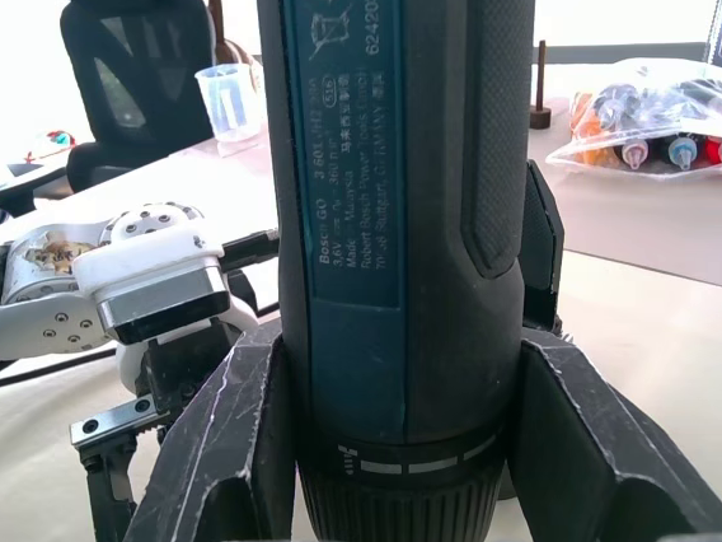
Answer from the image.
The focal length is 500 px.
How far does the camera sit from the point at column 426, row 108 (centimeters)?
5.9 centimeters

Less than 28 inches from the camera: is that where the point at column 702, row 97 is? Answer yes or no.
Yes

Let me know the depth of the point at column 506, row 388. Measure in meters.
0.077 meters

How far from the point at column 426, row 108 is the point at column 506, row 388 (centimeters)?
4.4 centimeters

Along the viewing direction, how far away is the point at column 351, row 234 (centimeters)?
6.4 centimeters

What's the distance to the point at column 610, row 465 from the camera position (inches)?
2.3 inches

